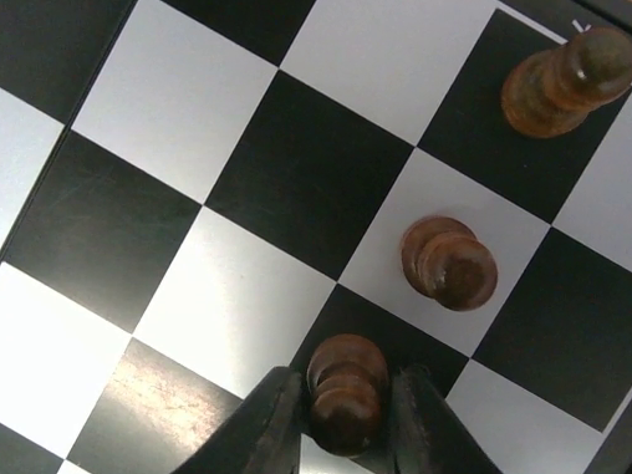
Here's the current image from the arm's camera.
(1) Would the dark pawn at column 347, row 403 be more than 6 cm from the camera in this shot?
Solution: yes
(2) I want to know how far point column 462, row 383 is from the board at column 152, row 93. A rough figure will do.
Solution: about 9 cm
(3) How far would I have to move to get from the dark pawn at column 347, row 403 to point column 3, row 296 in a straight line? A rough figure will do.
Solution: about 8 cm
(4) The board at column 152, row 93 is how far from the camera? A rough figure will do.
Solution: about 10 cm
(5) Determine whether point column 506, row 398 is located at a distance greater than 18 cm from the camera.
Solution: no
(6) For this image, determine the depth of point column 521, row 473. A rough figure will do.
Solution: about 10 cm
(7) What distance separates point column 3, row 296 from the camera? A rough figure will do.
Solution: about 11 cm
